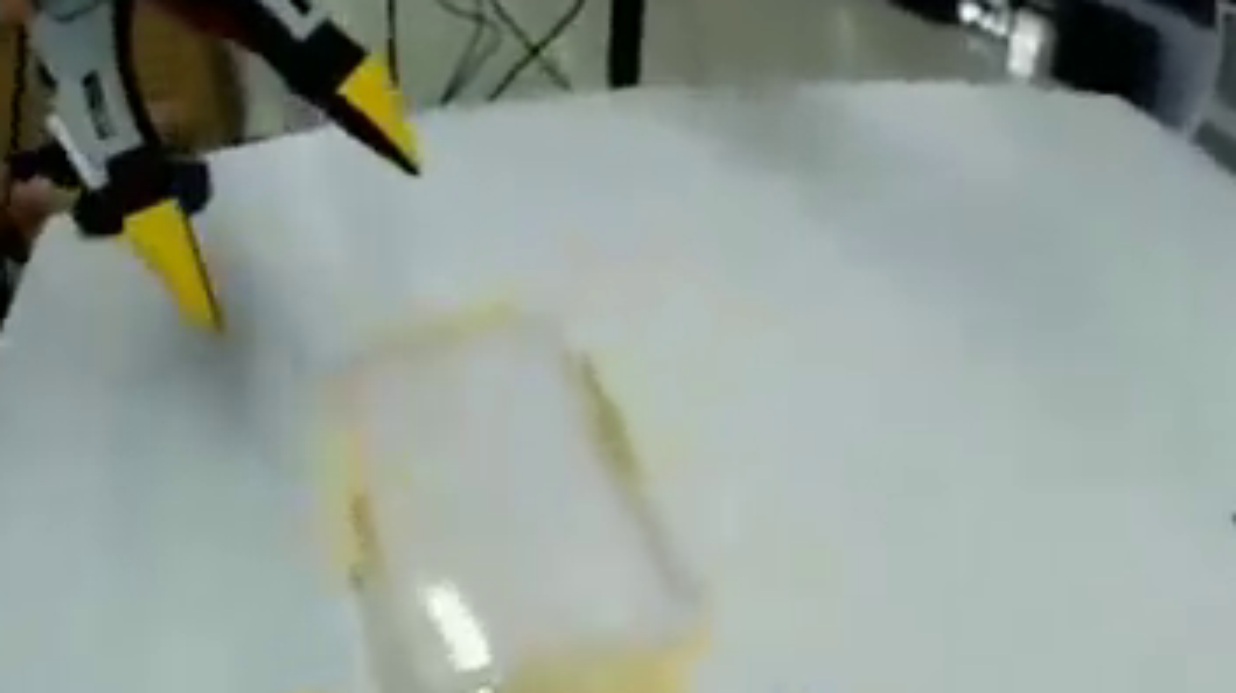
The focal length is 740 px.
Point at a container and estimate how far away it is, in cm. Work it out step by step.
Pixel: (502, 533)
Edges: (352, 582), (653, 504)
Size in the image = √((653 − 352)² + (582 − 504)²) = 311 px
Actual size ≈ 11.0 cm
Depth = focal length × actual size / size in the image = 740 × 11.0 / 311 = 26.2 cm
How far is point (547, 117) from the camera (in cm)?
51.2
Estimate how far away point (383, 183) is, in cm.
43.9
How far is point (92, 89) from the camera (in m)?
0.20
